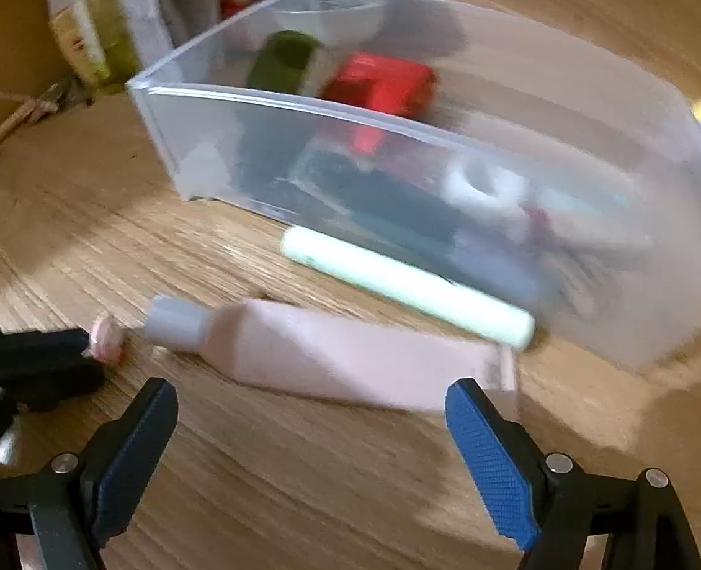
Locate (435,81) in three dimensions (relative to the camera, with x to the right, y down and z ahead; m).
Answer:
(0.057, -0.128, 0.217)

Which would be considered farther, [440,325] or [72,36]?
[72,36]

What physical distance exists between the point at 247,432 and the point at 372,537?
0.194 feet

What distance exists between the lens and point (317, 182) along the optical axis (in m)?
0.144

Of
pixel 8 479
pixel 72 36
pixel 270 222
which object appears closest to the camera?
pixel 8 479

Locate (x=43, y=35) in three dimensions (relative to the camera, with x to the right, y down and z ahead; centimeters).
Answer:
(-34.5, -29.7, 26.5)

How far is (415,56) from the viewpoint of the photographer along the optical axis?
224 millimetres

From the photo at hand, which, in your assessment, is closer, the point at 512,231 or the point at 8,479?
the point at 8,479

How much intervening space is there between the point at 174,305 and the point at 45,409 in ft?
0.275

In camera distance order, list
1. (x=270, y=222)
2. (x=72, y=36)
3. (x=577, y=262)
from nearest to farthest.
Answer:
1. (x=577, y=262)
2. (x=270, y=222)
3. (x=72, y=36)

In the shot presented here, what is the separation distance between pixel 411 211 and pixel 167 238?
0.126m

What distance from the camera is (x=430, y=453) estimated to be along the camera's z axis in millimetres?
125

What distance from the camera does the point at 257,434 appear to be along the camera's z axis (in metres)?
0.130

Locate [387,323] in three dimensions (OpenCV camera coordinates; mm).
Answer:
(15, 15, 154)

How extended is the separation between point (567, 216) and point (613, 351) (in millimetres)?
77

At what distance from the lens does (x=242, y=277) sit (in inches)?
6.61

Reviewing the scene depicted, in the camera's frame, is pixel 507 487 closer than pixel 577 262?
Yes

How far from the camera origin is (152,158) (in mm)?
223

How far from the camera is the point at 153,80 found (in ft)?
0.432

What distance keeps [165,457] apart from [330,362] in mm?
74

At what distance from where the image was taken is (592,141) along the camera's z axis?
208 millimetres

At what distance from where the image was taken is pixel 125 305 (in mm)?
161

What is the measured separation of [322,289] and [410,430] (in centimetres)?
6.9
